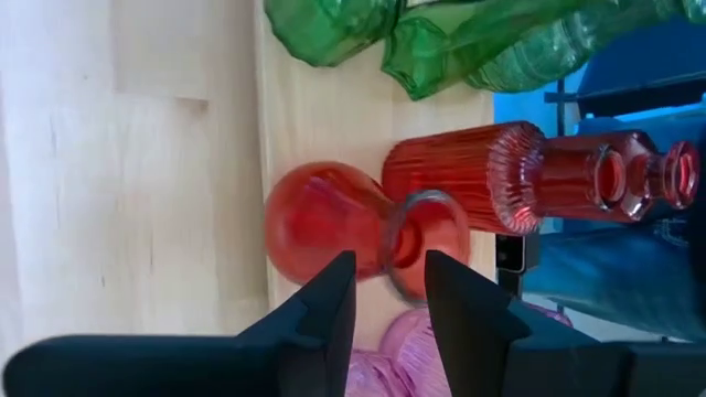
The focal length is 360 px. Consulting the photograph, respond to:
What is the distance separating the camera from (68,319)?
0.189 m

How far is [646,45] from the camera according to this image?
5.870 feet

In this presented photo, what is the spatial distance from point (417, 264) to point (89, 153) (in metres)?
0.184

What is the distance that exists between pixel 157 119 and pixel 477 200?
185mm

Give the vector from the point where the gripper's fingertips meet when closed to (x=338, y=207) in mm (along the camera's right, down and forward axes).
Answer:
(-18, -17, 40)

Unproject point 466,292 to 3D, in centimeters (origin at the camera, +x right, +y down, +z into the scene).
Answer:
(2.4, 1.9, 7.6)

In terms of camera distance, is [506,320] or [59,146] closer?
[506,320]

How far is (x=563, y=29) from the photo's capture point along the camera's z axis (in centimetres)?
20.5

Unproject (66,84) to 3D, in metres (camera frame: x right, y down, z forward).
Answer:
(-0.151, -0.062, 0.185)

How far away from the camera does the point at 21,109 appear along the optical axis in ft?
0.578

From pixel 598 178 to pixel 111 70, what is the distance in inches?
9.82

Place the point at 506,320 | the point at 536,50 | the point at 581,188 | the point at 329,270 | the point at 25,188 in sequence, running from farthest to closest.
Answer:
the point at 536,50 → the point at 25,188 → the point at 581,188 → the point at 329,270 → the point at 506,320

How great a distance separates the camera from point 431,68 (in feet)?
0.744

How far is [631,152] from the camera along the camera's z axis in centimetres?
18.5

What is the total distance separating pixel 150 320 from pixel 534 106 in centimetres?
194.6

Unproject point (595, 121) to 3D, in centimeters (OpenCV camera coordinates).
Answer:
(79.0, -26.6, 117.0)

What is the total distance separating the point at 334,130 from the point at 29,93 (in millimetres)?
157

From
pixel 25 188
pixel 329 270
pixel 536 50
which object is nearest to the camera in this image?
pixel 329 270

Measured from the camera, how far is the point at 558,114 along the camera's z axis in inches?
75.06

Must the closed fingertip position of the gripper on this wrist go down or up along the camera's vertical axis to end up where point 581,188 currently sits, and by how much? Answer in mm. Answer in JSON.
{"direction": "up", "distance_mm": 25}

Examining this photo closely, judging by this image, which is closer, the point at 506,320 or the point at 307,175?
the point at 506,320

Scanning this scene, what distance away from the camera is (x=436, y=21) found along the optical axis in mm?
206

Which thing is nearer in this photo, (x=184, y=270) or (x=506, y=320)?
(x=506, y=320)

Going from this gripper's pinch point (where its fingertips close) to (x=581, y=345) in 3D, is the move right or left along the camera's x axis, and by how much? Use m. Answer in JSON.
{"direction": "right", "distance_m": 0.018}

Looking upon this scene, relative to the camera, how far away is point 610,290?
0.698 meters

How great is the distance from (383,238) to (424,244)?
0.057ft

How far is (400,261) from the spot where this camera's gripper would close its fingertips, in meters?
0.022
